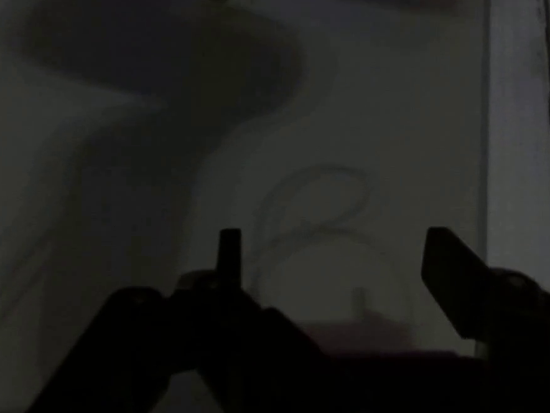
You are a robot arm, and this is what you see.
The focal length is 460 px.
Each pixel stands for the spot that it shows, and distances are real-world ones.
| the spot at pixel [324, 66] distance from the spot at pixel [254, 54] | 6.3 cm |
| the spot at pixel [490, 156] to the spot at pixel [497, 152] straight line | 0.7 cm |
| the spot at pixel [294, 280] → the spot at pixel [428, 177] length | 14.1 cm |
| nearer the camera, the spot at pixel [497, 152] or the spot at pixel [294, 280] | The spot at pixel [294, 280] |
